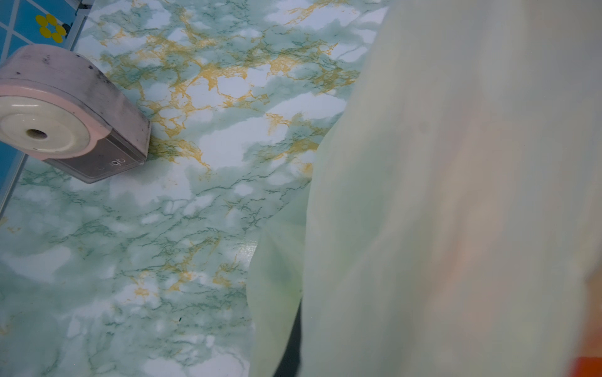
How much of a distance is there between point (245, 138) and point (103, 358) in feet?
0.69

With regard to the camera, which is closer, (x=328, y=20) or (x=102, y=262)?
(x=102, y=262)

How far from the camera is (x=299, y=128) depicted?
0.727 ft

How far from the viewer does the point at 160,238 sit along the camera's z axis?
198 mm

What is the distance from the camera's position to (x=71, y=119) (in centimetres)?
14.5

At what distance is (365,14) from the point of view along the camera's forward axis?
0.836 feet

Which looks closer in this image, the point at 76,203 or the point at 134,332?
the point at 134,332

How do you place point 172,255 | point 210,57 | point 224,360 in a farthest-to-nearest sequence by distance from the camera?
point 210,57 → point 172,255 → point 224,360

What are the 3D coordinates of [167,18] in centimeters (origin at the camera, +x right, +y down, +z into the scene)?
(-18.2, -18.1, 26.1)

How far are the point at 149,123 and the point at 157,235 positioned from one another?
107mm

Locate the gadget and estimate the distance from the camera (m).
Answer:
(66, 111), 0.142 m

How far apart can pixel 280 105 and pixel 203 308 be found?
0.19 metres

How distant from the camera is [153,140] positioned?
222 millimetres

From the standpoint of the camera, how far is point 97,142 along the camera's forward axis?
0.16 meters

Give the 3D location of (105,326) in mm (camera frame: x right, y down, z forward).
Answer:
(-180, 122, 182)

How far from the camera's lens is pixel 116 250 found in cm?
19.7

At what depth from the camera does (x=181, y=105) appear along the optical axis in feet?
0.76

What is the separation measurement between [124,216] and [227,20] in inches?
9.22
